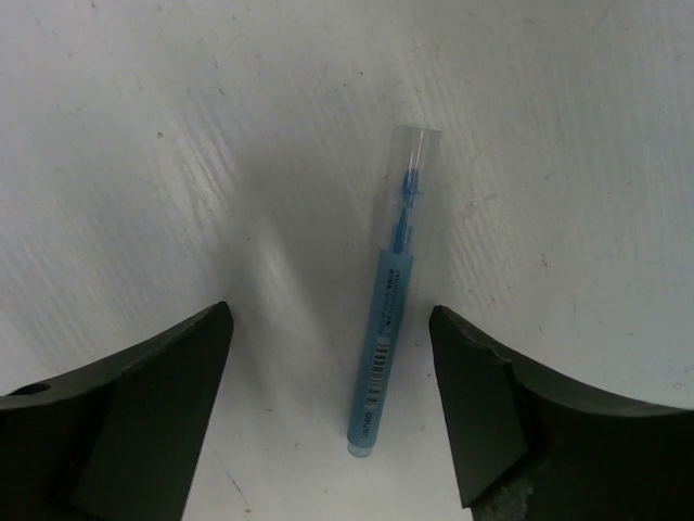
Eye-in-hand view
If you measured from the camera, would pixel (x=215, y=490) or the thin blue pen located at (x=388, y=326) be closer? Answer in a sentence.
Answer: Looking at pixel (x=215, y=490) and the thin blue pen located at (x=388, y=326), the camera sits closer to the thin blue pen located at (x=388, y=326).
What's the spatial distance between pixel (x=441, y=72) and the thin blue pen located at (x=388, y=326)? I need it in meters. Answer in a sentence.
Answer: The actual distance between pixel (x=441, y=72) and the thin blue pen located at (x=388, y=326) is close to 0.082 meters.
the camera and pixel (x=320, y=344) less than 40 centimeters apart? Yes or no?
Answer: yes
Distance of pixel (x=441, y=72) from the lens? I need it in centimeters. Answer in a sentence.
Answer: From the viewpoint of this photo, pixel (x=441, y=72) is 12.6 centimeters away.
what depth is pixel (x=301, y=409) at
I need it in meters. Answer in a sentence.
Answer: The camera is separated from pixel (x=301, y=409) by 0.165 meters.
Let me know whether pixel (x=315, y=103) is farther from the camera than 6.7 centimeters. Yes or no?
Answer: yes
